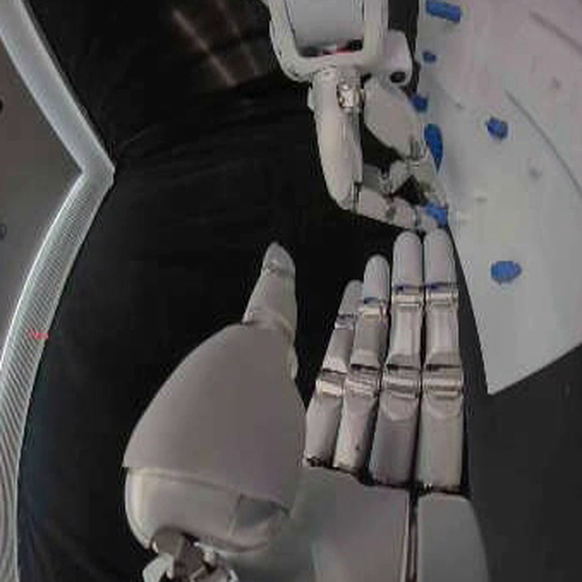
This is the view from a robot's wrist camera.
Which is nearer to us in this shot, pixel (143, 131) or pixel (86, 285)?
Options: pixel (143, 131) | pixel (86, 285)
pixel (86, 285)
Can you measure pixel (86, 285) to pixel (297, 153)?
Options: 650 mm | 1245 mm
1245 mm
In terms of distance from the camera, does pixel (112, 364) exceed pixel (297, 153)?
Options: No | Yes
No
